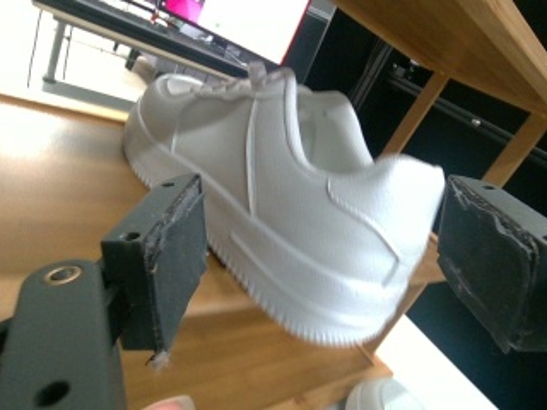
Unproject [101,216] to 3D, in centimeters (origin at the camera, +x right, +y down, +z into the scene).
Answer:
(-9.6, 0.6, 21.6)

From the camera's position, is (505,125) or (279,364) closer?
(279,364)

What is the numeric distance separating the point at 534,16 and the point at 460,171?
1.819ft

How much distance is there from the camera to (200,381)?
35.9cm

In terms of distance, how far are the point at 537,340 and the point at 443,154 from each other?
145.3cm

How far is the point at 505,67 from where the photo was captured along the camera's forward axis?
0.869ft

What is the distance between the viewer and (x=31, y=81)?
1.581 meters

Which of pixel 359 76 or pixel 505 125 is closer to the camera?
pixel 505 125

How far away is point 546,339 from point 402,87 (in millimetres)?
1517

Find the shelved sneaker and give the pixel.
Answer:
[281, 197]

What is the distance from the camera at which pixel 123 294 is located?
0.249 ft

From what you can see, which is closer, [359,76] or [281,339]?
[281,339]

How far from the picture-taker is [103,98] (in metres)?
1.746

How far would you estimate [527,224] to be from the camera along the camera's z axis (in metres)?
0.075

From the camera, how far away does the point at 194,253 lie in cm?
9.8

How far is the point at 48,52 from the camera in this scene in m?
1.495

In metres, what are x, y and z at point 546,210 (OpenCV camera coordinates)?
(0.867, 0.019, 1.110)

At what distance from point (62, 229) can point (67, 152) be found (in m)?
0.081
